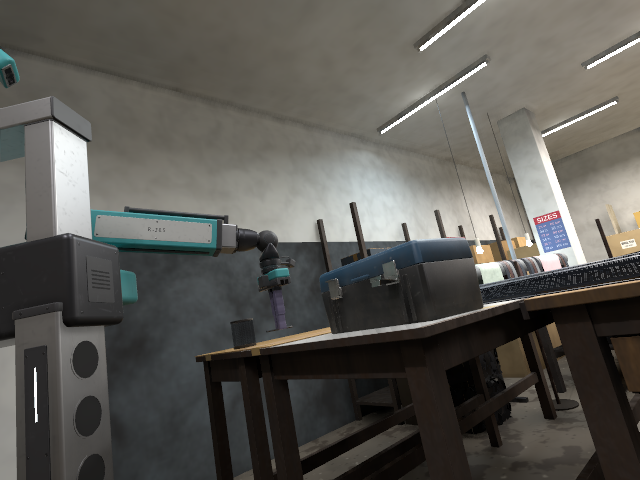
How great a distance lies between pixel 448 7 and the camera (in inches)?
97.89

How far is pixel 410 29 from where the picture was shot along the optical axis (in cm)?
261.8

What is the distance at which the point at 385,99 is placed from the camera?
11.273 feet

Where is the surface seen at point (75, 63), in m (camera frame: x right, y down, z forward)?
(-1.565, -1.130, 2.346)

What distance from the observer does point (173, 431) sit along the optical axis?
211.6 centimetres

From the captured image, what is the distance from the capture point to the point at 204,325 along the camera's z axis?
240.4 centimetres

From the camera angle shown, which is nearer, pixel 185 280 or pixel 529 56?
pixel 185 280

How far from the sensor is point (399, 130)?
4.10 m

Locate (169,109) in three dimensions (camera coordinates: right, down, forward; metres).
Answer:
(-1.109, -0.962, 2.701)

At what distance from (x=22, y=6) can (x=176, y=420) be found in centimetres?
240.1

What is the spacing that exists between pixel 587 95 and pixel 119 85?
473.0cm

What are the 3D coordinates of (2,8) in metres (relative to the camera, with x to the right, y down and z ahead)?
(-1.657, -1.208, 1.911)

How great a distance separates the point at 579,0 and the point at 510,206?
4119 mm

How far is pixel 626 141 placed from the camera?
558.1 centimetres

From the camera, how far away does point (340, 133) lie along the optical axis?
3.91 m

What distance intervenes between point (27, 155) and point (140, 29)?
75.70 inches

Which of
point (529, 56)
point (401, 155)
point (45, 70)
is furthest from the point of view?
point (401, 155)

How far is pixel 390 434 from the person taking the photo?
2470 millimetres

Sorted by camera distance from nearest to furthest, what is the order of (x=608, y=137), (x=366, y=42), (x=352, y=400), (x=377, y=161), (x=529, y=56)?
(x=366, y=42)
(x=352, y=400)
(x=529, y=56)
(x=377, y=161)
(x=608, y=137)

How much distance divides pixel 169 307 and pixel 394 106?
2.73 metres

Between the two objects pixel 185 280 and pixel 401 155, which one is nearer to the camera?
pixel 185 280

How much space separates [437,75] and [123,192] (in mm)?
2706

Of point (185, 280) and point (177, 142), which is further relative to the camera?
point (177, 142)
